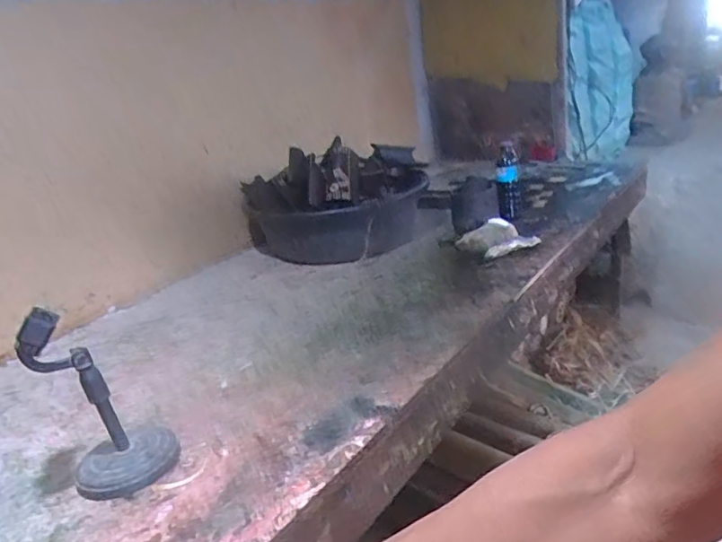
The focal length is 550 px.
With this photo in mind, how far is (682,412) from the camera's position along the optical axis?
11.66 inches

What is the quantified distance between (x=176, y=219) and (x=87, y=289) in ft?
0.768

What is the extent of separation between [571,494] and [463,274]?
29.79 inches

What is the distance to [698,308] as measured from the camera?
1.937m

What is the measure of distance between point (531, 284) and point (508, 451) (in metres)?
0.314

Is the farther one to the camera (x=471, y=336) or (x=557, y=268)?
(x=557, y=268)

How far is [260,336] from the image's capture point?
3.039 ft

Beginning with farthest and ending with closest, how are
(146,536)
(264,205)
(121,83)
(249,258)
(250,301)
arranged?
(249,258) > (264,205) > (250,301) > (121,83) > (146,536)

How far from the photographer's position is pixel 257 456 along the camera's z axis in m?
0.615

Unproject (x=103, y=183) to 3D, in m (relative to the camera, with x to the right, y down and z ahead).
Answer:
(-0.461, -0.157, 0.994)

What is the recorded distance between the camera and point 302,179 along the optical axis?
4.259ft

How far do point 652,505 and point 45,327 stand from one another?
1.681ft

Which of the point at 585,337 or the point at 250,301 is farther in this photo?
the point at 585,337

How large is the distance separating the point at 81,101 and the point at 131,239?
0.339 meters

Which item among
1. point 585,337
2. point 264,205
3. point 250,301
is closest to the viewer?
point 250,301

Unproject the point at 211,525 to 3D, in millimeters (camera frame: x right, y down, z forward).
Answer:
(-141, 240, 522)

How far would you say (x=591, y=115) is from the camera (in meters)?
2.591

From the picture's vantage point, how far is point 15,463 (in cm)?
66.6

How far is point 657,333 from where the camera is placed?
6.027 ft

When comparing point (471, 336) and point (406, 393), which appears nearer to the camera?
point (406, 393)

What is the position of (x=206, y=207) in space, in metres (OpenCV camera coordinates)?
(-0.347, -0.142, 1.241)

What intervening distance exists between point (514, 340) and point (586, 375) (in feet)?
2.406

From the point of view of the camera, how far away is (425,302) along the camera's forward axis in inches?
37.82
